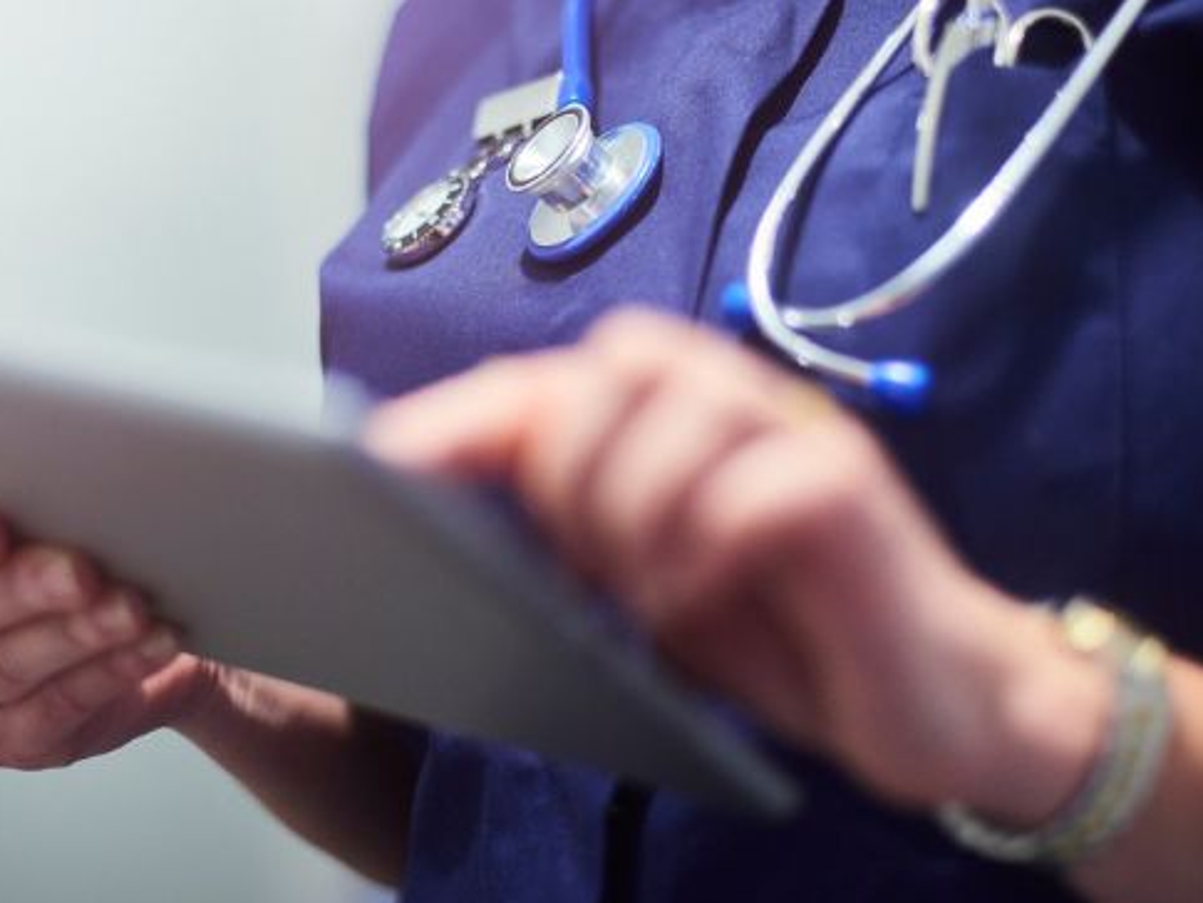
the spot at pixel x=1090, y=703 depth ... 11.5 inches.
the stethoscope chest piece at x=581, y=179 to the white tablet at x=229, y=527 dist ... 6.7 inches.
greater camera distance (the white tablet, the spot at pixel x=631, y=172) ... The spot at pixel x=631, y=172.
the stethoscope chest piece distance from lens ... 17.5 inches.
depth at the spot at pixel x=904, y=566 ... 10.6 inches.
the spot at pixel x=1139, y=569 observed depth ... 14.6 inches.
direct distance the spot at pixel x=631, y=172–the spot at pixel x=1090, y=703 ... 8.2 inches.
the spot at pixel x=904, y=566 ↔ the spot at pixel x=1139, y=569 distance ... 5.2 inches.
